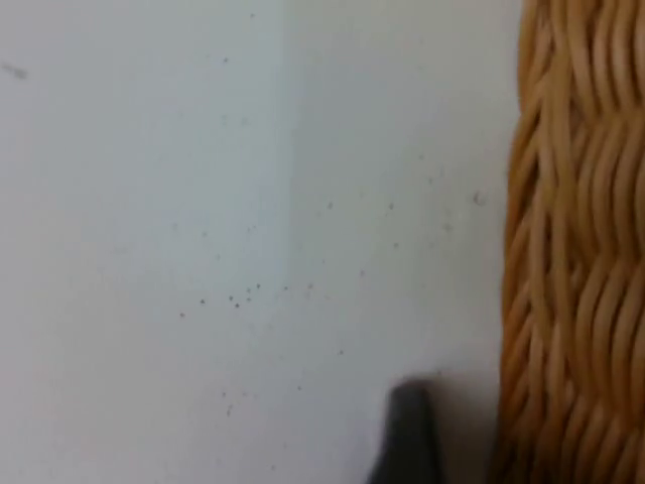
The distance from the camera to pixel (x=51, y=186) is 0.103 meters.
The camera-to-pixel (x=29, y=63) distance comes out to 0.100 meters.
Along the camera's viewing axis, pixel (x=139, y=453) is 0.114 meters out.
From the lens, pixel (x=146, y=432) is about 0.114 meters away.
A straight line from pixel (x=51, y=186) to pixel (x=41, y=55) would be 0.021 meters long.
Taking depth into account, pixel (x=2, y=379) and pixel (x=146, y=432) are 0.026 meters apart.
